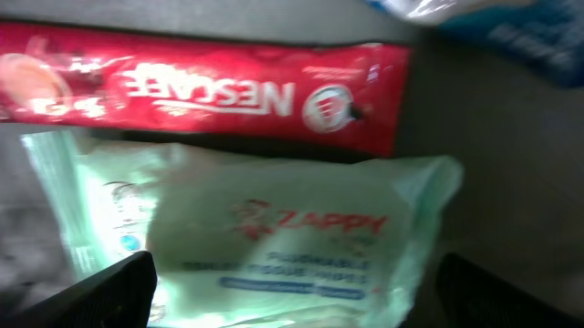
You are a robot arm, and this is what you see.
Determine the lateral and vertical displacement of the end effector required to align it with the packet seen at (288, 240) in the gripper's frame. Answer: 0.0 inches to the left and 0.4 inches up
